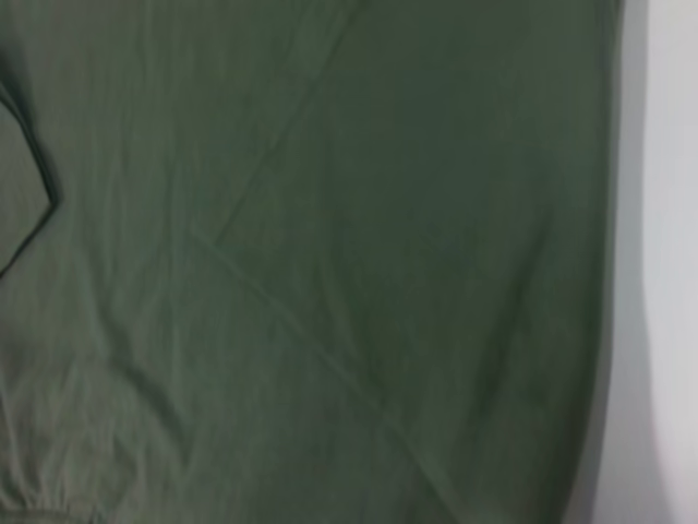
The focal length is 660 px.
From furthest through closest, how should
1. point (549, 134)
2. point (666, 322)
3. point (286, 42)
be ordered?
point (286, 42) → point (549, 134) → point (666, 322)

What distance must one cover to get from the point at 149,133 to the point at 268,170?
86 millimetres

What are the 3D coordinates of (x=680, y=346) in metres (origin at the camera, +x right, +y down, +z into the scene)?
(0.085, 0.022, 0.176)

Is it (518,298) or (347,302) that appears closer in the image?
(518,298)

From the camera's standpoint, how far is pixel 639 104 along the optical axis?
0.19 metres

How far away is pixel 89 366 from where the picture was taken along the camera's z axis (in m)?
0.33

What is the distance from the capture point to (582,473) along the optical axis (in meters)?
0.19

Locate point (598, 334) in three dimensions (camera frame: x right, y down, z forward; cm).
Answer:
(6.8, 2.0, 18.8)

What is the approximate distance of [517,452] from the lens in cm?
19.6

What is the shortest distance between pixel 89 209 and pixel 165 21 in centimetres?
10.2

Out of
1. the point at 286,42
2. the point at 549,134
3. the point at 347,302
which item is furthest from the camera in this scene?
the point at 286,42

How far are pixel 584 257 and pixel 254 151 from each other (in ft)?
0.48

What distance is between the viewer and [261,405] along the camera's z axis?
10.07 inches

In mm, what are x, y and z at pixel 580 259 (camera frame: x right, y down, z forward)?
(65, -1, 193)

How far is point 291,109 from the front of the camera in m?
0.27

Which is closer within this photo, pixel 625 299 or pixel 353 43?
pixel 625 299

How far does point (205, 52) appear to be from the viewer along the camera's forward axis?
1.005 feet

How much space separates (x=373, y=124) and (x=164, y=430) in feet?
0.52

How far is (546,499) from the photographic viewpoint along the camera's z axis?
0.19m

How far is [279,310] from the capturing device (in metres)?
0.26

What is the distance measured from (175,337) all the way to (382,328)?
109 millimetres

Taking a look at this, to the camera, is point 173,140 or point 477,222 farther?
point 173,140

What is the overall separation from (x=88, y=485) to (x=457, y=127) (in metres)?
0.24
